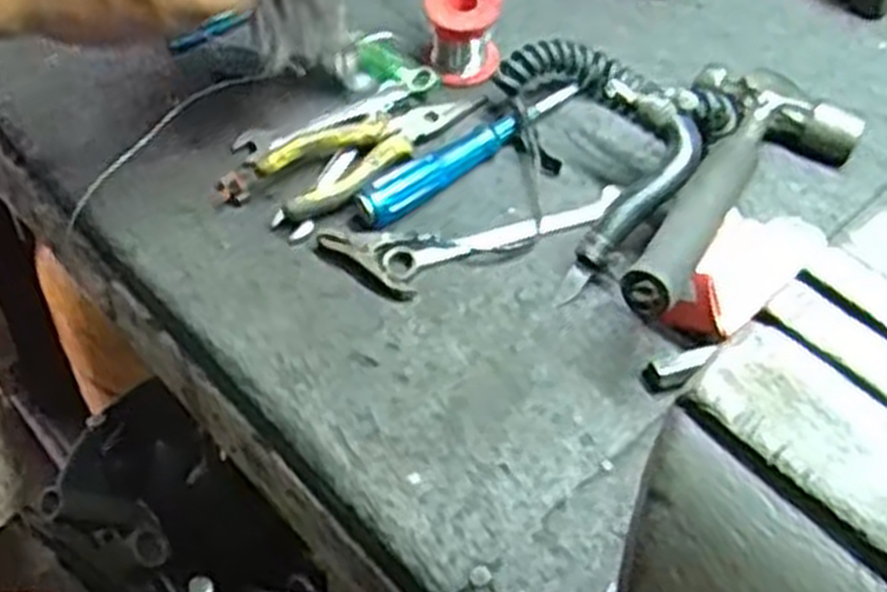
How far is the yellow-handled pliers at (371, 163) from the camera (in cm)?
68.3
